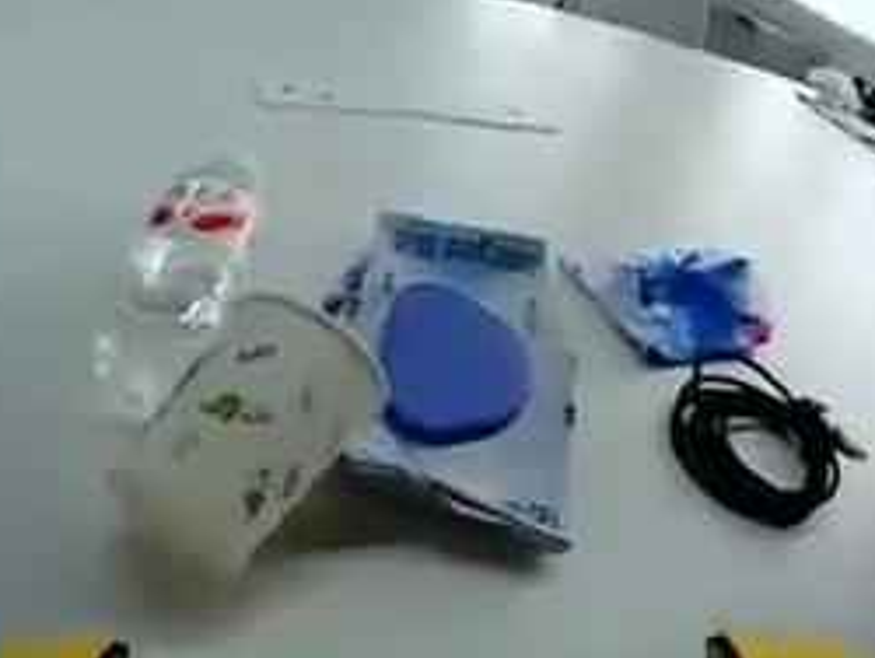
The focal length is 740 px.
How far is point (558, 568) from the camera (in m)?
0.288
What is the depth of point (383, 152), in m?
0.558
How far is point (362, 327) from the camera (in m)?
0.369
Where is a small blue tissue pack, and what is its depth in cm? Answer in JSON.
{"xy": [470, 435], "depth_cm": 32.8}
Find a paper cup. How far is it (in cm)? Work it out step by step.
Location: (260, 418)
Endpoints: (166, 553), (331, 323)
Size in the image = √((331 - 166)² + (553 - 323)²) = 283 px
Real size ≈ 9.4 cm
Depth = focal length × real size / size in the image = 740 × 9.4 / 283 = 24.6 cm
